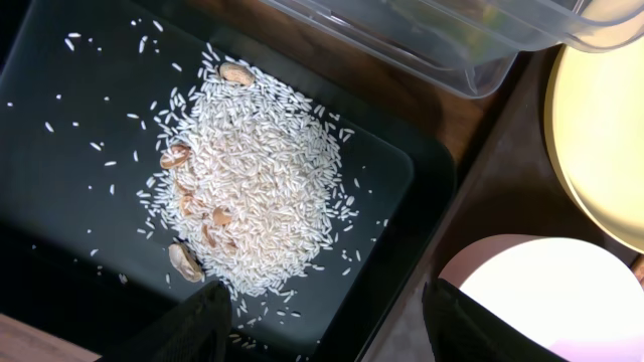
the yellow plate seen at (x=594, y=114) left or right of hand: right
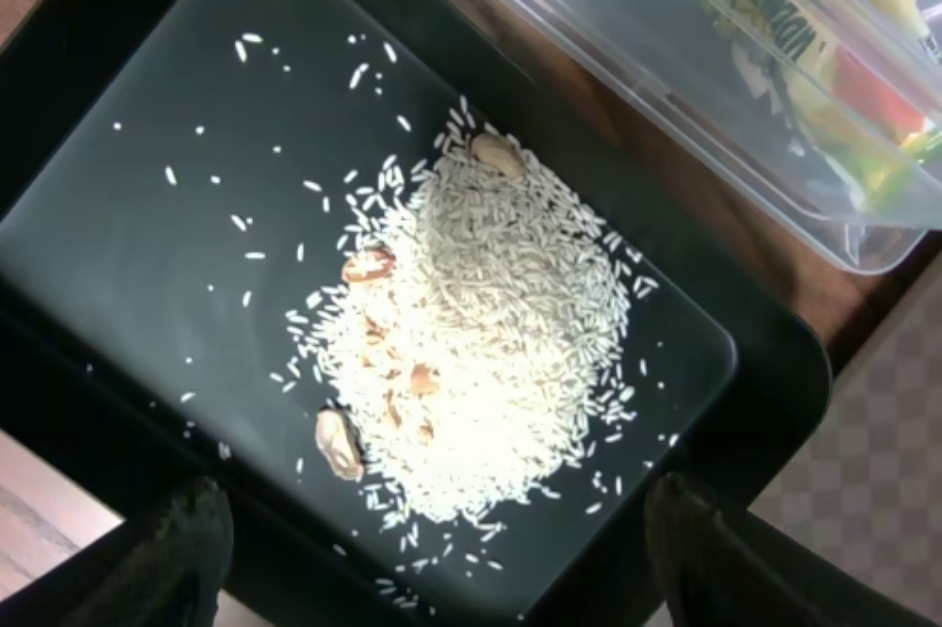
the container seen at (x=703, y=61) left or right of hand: right
